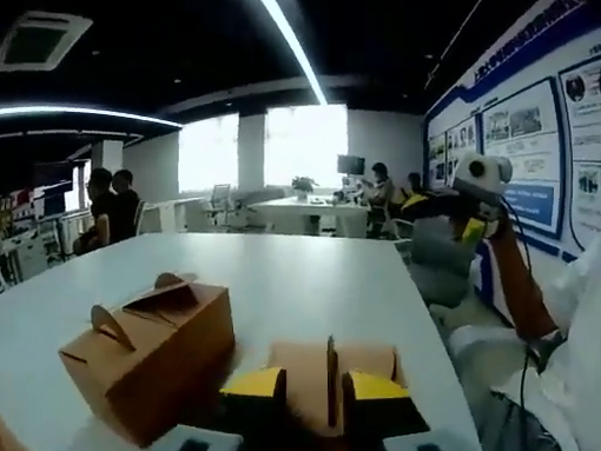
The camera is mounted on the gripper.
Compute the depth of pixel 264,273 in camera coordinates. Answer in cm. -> 55 cm.
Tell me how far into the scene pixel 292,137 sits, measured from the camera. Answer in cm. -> 456 cm.
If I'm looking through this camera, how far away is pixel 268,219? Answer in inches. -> 105 in.
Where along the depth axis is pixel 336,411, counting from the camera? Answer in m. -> 0.10 m.
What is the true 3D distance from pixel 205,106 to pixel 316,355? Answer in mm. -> 5400 mm.
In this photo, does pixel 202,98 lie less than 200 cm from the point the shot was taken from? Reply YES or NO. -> NO.
